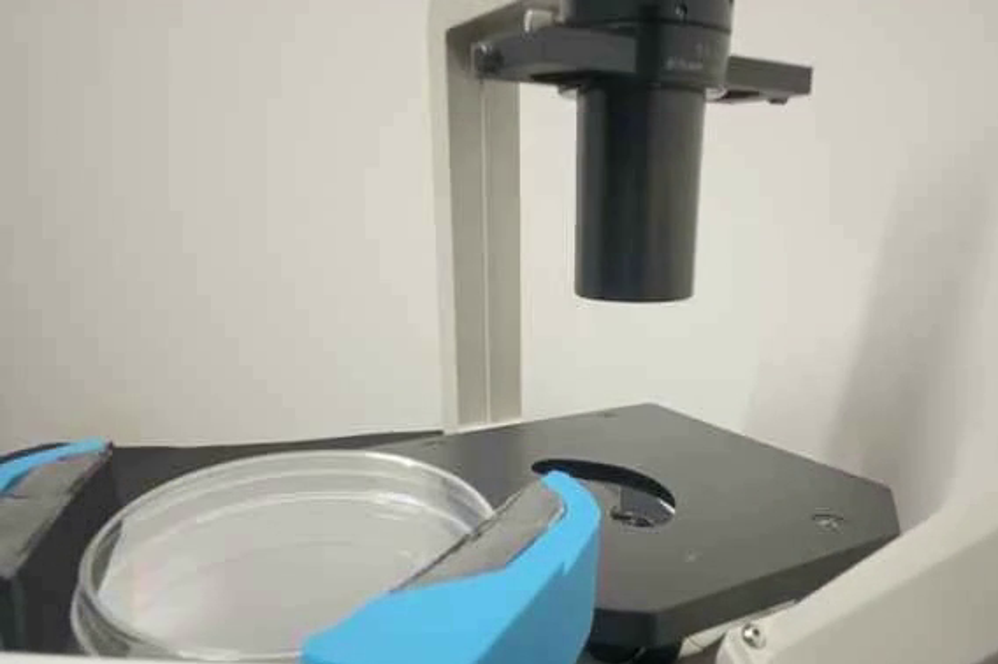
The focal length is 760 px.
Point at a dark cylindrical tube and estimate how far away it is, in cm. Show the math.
Location: (638, 130)
Endpoints: (629, 301), (642, 83)
Size in pixels = √((642 − 629)² + (301 − 83)²) = 218 px
Physical size ≈ 7.4 cm
Depth = focal length × physical size / size in pixels = 760 × 7.4 / 218 = 25.8 cm
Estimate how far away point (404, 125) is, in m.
0.941
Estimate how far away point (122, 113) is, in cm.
92.1
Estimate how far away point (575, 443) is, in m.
0.389
